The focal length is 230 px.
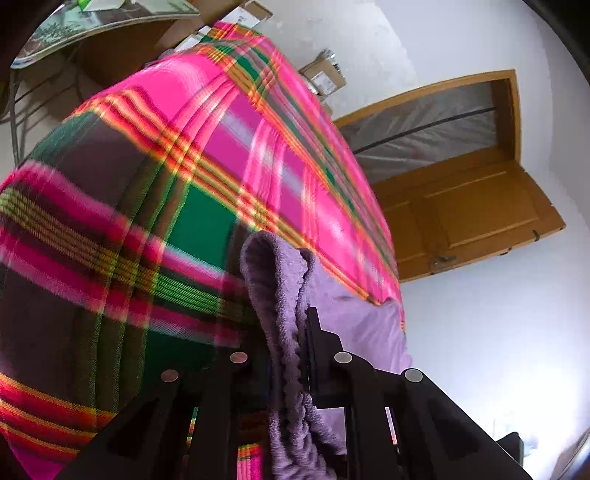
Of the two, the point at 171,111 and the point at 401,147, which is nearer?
the point at 171,111

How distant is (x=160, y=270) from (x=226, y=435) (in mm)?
69

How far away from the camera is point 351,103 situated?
3.725 feet

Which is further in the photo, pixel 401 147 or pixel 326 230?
pixel 401 147

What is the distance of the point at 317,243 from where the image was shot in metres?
0.218

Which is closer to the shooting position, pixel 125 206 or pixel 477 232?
pixel 125 206

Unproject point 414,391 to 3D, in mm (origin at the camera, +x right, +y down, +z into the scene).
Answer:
(37, 42, 53)

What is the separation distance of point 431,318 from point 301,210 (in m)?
1.483

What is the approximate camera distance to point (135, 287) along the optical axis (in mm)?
72

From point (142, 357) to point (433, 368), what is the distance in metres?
1.547

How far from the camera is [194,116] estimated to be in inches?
4.46

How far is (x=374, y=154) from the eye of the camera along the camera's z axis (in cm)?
171.5

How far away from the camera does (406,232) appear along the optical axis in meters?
1.464

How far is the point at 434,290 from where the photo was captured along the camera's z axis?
137.0cm

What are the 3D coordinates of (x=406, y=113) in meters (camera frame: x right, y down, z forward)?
(0.848, -1.068, 1.337)

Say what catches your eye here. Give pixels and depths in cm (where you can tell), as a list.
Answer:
- purple garment (280, 266)
- plaid cover (221, 166): 12.8 cm
- wooden door (468, 214): 120.7 cm

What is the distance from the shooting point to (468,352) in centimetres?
101.2

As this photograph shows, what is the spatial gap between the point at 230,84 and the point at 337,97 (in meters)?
1.276
